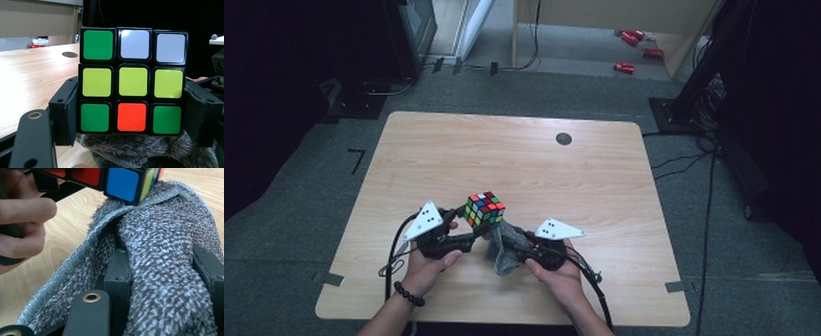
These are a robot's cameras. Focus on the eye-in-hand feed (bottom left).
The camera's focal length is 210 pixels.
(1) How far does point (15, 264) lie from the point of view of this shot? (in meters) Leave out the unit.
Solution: 0.213
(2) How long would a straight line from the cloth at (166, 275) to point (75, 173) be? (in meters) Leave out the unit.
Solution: 0.068
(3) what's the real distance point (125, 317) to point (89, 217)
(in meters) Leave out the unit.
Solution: 0.287
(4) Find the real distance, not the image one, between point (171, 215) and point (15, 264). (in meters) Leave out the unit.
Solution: 0.167
